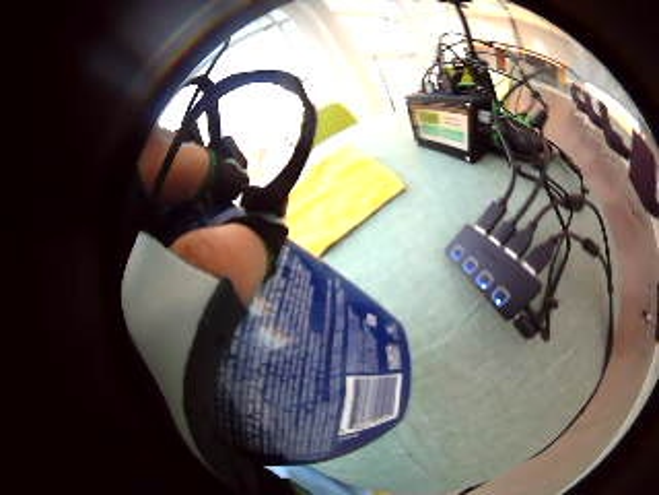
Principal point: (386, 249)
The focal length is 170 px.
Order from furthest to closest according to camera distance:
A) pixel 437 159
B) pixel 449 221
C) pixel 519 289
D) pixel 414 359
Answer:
pixel 437 159, pixel 449 221, pixel 414 359, pixel 519 289

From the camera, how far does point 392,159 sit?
0.288m

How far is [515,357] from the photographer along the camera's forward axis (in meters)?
0.102

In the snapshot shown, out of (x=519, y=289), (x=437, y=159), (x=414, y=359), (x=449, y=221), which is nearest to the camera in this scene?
(x=519, y=289)

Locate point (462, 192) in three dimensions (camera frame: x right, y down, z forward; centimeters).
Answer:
(10.0, -7.4, 20.0)

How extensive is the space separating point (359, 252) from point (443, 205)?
0.407 ft

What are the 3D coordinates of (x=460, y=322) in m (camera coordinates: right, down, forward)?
(0.069, 0.068, 0.138)

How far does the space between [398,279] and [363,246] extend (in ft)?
0.225

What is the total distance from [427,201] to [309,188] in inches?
11.19

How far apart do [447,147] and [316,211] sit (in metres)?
0.262

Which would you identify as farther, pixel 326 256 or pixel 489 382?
pixel 326 256

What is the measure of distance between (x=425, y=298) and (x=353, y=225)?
143 mm

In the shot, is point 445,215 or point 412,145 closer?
point 445,215

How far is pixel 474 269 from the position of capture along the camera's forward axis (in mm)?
133

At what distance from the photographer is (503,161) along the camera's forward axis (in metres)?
0.202

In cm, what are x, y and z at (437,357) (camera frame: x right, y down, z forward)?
(4.8, 10.1, 13.2)

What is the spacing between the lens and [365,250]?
21.6cm

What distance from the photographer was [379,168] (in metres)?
0.283

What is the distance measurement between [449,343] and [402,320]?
53 mm

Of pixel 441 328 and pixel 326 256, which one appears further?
pixel 326 256

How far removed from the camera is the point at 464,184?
20.6 centimetres

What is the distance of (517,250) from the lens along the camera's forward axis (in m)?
0.111

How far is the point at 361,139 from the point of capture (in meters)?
0.399
